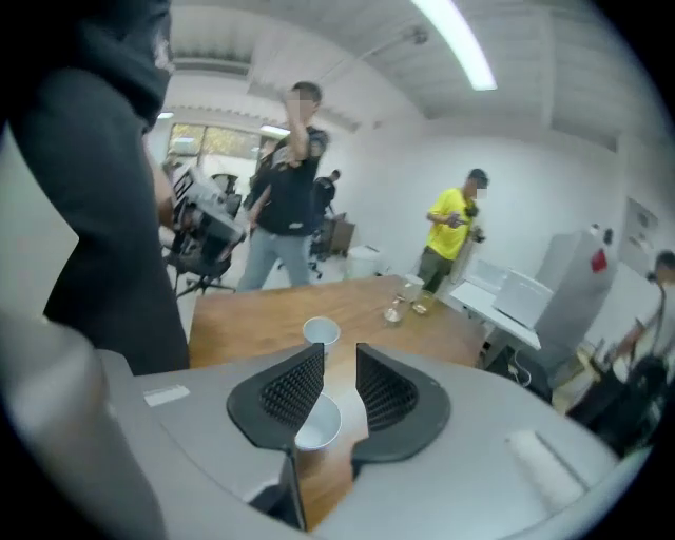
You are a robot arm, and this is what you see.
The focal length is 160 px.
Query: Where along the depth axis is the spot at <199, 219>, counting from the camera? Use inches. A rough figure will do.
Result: roughly 9in
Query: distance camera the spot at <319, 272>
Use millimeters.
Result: roughly 2325mm
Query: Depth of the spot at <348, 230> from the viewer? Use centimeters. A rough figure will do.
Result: roughly 320cm
